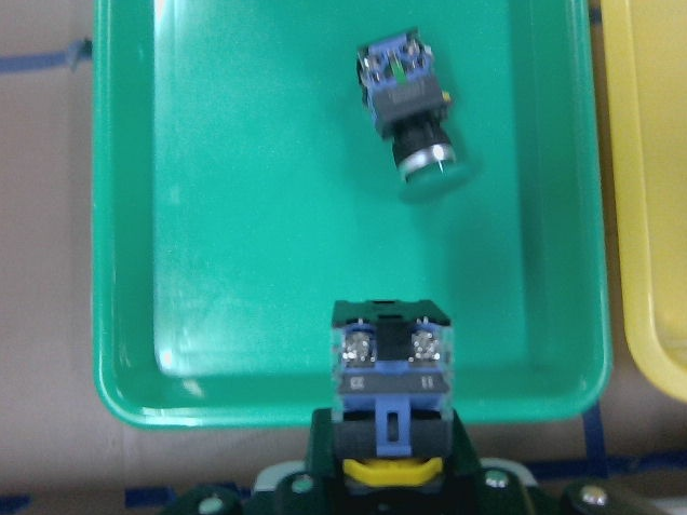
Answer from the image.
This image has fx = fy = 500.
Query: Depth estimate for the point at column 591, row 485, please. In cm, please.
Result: 10.5 centimeters.
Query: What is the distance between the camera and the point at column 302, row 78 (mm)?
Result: 270 millimeters.
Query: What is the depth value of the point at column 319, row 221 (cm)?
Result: 26.6 centimeters.
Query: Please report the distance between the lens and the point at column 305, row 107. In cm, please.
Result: 26.9 centimeters.
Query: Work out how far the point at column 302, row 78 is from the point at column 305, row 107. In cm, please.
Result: 1.6 centimeters.
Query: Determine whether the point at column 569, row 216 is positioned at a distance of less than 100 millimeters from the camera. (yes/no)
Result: No.
